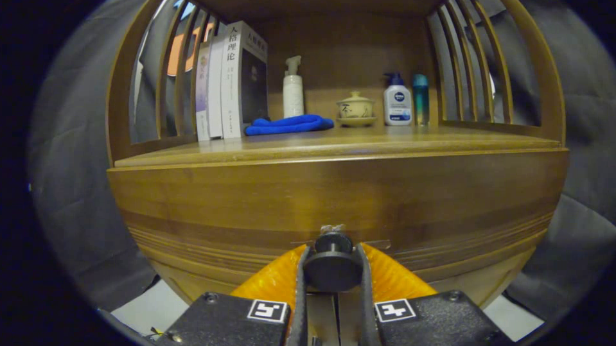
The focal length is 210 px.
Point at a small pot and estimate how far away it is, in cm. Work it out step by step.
Location: (358, 105)
Edges: (337, 104), (372, 104)
Size in the image = 372 − 337 = 35 px
Real size ≈ 7.1 cm
Depth = focal length × real size ÷ size in the image = 210 × 7.1 ÷ 35 = 42.6 cm
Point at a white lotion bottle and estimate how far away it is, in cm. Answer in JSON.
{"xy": [292, 83], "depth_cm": 40.5}
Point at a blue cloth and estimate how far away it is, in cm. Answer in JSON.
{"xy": [306, 122], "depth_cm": 33.6}
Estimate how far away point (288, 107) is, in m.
0.418
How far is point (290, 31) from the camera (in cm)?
40.4
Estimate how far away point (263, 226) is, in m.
0.139
